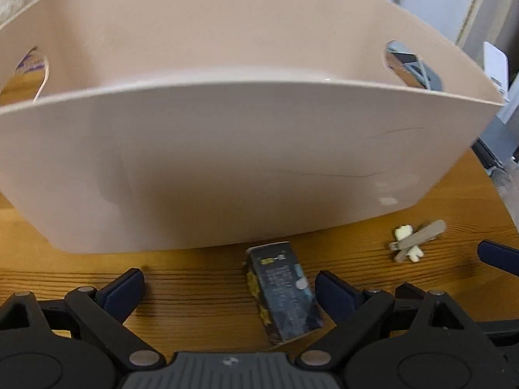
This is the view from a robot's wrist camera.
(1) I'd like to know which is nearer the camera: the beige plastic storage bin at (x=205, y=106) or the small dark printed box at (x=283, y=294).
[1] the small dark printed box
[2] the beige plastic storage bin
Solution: 2
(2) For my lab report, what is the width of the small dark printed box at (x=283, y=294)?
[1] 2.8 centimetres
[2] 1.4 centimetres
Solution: 1
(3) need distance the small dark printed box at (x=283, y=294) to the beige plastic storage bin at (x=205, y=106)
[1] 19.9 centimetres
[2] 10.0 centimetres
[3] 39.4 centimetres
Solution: 2
